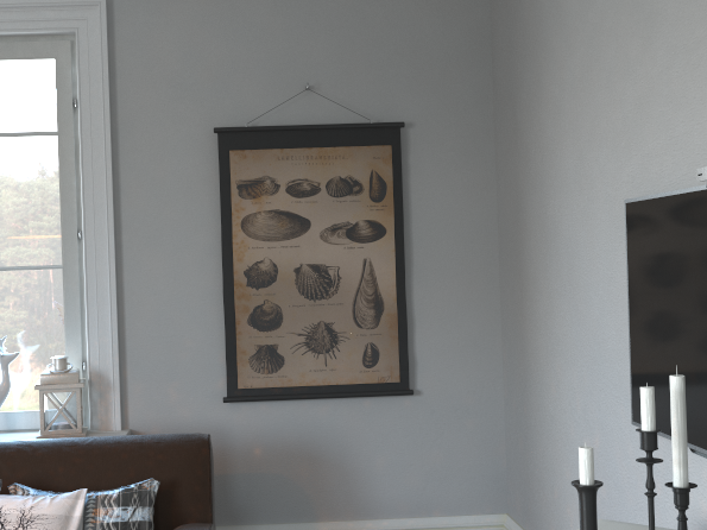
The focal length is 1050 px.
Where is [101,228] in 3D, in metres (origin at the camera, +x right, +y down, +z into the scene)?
(-1.04, -0.15, 4.29)

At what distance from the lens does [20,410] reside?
4.32 meters

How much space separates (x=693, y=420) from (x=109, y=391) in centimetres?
254

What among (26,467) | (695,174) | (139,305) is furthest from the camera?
(139,305)

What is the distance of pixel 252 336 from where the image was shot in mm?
4337

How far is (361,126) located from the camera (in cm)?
437

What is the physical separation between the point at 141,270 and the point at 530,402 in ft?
5.41

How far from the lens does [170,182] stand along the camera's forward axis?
434cm

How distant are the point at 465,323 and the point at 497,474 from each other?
649 millimetres

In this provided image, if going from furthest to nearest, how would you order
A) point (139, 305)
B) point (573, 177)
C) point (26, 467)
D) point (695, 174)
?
point (139, 305), point (26, 467), point (573, 177), point (695, 174)

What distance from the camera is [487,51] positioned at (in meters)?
4.48

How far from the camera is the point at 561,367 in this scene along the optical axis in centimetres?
365

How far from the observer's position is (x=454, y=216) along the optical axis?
4.46m

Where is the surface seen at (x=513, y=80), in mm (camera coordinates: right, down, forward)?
(619, -716, 4135)

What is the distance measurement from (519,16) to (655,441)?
2.39 metres

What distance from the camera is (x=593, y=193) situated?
3.26 metres

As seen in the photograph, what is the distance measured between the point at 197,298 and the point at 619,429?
1.91 m

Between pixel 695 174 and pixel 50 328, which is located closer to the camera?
pixel 695 174

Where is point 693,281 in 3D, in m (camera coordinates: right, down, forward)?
(0.78, 0.04, 2.48)

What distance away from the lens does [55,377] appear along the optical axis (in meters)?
4.12

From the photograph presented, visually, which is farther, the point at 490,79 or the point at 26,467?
the point at 490,79

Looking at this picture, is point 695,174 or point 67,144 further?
point 67,144

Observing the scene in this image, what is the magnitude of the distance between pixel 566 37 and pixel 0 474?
2446 mm
